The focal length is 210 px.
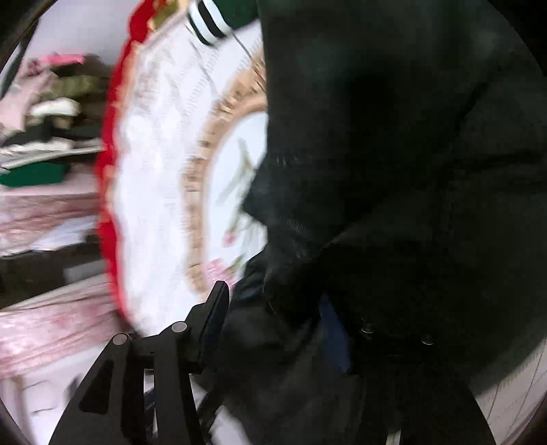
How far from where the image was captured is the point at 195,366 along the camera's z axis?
0.195 feet

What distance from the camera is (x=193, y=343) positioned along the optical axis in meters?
0.068

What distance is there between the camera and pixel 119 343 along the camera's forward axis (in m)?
0.059
